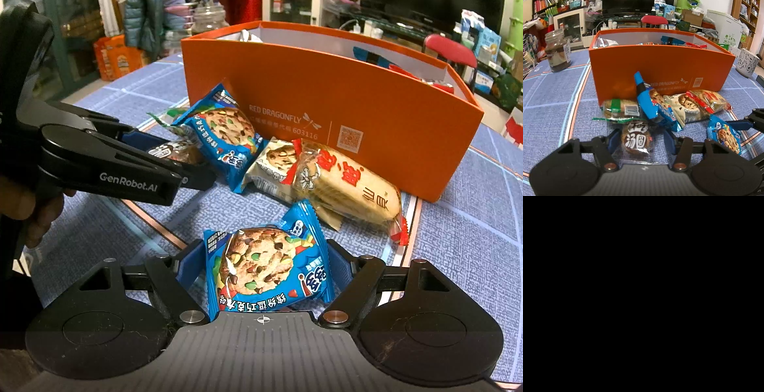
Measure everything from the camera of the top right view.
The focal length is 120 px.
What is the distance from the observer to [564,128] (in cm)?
16.3

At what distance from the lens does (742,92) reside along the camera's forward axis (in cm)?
27.5

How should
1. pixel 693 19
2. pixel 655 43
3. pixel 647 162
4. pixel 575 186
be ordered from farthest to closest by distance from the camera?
1. pixel 693 19
2. pixel 655 43
3. pixel 647 162
4. pixel 575 186

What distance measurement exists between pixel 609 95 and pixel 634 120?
6.3 cm

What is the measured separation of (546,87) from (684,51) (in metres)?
0.335

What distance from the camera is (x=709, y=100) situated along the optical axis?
172 mm

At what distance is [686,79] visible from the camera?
20.3cm

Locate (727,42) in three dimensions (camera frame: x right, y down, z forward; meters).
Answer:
(1.364, -0.939, 1.447)

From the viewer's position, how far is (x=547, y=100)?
0.206 meters

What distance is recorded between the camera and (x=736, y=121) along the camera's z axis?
151 mm

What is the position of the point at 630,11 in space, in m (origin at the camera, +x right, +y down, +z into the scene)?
(-0.187, -1.226, 1.367)

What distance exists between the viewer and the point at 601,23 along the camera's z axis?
4.119ft

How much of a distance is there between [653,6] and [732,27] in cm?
130.5

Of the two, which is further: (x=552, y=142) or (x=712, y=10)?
(x=712, y=10)

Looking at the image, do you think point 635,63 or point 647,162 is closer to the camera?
point 647,162

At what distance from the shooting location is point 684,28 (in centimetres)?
127.8

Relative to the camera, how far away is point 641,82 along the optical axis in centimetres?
15.4

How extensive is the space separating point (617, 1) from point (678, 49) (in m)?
1.728

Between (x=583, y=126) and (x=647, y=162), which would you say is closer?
(x=647, y=162)

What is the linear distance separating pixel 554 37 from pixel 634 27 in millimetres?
1276

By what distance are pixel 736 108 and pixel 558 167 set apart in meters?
0.322

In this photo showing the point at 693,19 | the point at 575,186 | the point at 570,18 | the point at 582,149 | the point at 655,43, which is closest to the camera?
the point at 575,186

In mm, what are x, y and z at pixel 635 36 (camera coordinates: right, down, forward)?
(-21, -162, 285)
